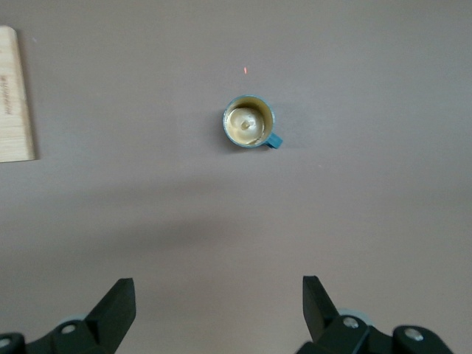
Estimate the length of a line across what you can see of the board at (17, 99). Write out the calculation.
Real size ≈ 22.0 cm
Opposite edges: (17, 40), (17, 160)
Size in the image = 160 - 40 = 120 px
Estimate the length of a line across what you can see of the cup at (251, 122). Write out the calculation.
Real size ≈ 9.2 cm
Opposite edges: (223, 122), (273, 122)
Size in the image = 273 - 223 = 50 px
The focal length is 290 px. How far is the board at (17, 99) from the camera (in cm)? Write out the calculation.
Distance = focal length · real size / size in the image = 290 · 22.0 / 120 = 53.2 cm
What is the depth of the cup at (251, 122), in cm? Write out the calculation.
Distance = focal length · real size / size in the image = 290 · 9.2 / 50 = 53.4 cm
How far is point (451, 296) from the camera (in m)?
0.58
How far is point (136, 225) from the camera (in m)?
0.56
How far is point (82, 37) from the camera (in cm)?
52.6
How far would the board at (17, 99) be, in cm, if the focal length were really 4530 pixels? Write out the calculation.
Distance = focal length · real size / size in the image = 4530 · 22.0 / 120 = 830.5 cm
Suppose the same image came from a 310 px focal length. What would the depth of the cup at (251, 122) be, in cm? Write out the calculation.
Distance = focal length · real size / size in the image = 310 · 9.2 / 50 = 57.0 cm
